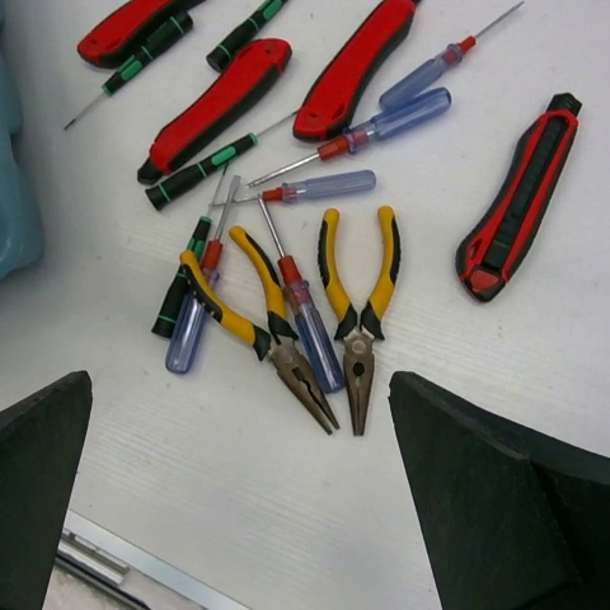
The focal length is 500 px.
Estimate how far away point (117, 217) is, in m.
0.416
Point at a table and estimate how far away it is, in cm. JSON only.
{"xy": [212, 496], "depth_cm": 35.5}
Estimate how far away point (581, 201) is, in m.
0.343
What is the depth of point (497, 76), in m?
0.373
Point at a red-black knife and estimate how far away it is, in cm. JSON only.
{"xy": [517, 191], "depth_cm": 33.6}
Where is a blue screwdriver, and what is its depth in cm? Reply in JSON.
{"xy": [311, 333], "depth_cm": 35.0}
